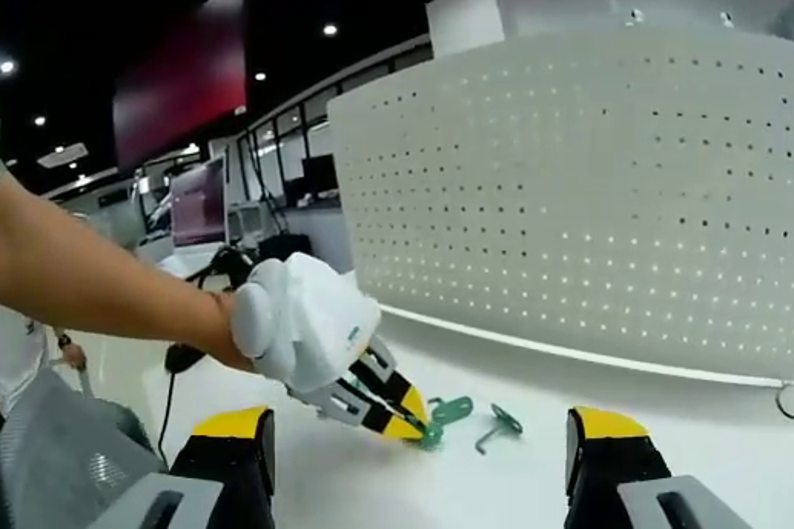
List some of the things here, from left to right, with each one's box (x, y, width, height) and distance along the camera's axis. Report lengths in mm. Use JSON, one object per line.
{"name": "computer monitor", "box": [170, 155, 57, 94], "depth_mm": 740}
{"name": "computer monitor", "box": [284, 177, 26, 31], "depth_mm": 2793}
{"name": "computer monitor", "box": [303, 154, 35, 41], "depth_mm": 2837}
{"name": "green plastic hook", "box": [416, 423, 28, 28], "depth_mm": 265}
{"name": "green plastic hook", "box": [428, 397, 45, 29], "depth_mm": 292}
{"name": "green plastic hook", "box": [476, 404, 48, 51], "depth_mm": 282}

